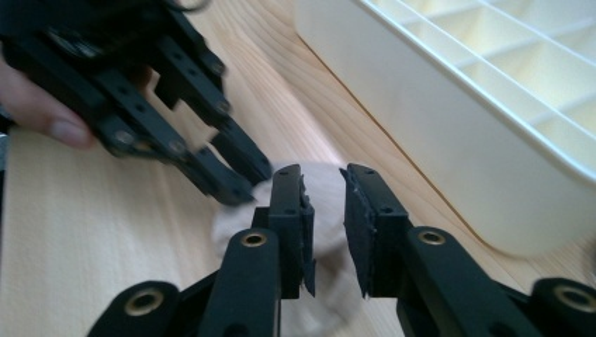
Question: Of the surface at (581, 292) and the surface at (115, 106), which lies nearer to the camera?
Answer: the surface at (581, 292)

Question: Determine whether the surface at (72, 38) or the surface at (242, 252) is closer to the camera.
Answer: the surface at (242, 252)

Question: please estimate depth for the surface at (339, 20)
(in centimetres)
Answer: roughly 21.8 cm

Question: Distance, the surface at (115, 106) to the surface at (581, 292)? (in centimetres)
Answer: roughly 16.7 cm

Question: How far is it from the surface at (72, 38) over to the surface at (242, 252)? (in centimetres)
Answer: roughly 12.7 cm

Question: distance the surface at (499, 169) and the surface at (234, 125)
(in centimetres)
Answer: roughly 13.4 cm

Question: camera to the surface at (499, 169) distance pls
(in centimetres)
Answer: roughly 14.2 cm

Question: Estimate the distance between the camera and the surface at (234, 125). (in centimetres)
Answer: roughly 16.9 cm

